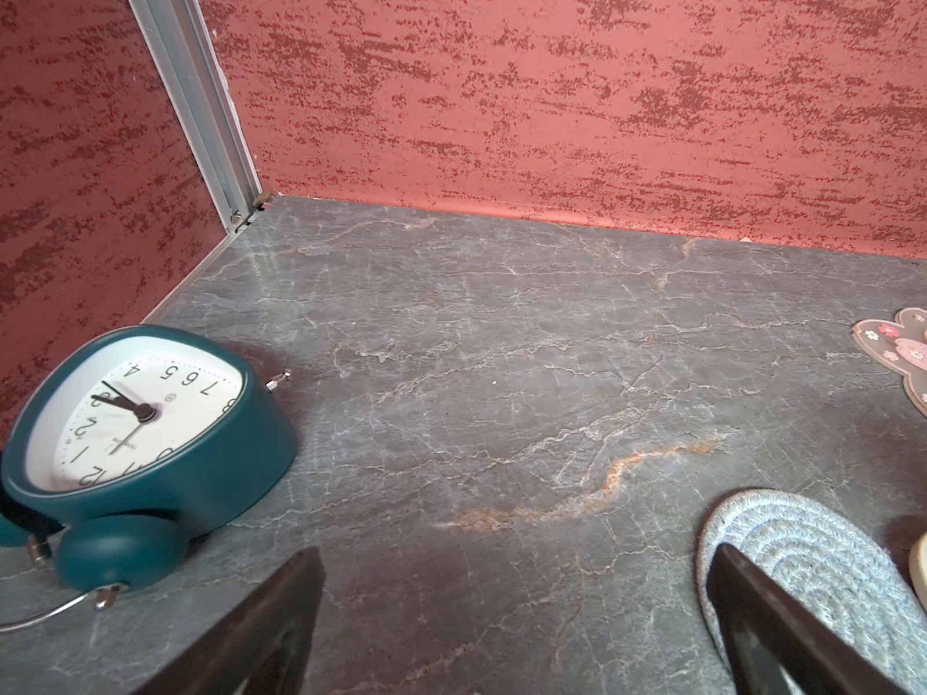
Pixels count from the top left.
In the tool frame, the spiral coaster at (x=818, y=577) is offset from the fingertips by 14.5cm right, 8.9cm down and 5.7cm forward.
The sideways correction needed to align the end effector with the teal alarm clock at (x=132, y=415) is 15.8cm left.
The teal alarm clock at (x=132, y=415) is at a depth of 16.1cm.
